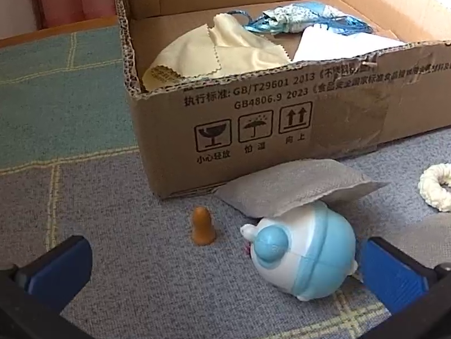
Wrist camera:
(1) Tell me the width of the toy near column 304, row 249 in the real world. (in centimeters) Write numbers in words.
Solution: five centimetres
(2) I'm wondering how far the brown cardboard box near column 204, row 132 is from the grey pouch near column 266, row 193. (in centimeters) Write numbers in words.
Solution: five centimetres
